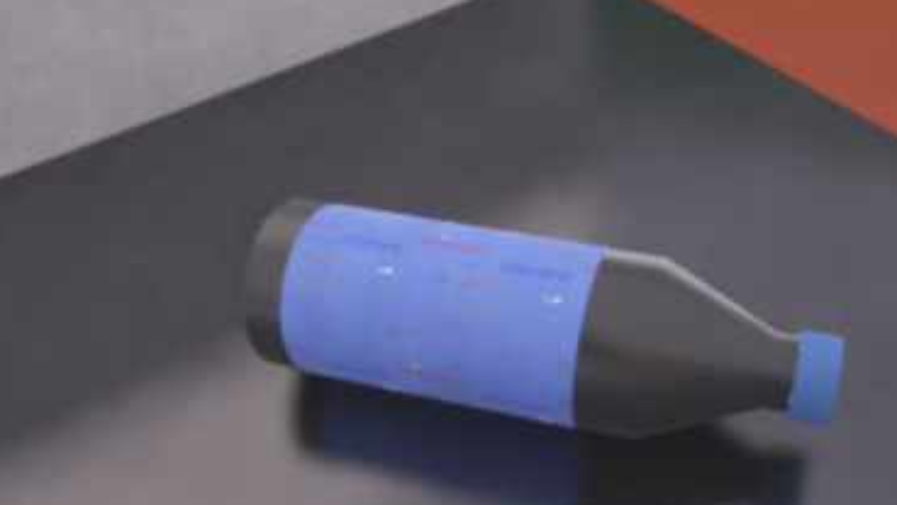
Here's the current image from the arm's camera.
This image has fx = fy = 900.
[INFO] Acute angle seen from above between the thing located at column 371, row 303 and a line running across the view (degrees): 21
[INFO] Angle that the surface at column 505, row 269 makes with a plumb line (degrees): 81
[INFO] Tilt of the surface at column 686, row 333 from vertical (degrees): 55
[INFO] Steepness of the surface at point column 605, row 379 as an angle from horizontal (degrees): 65
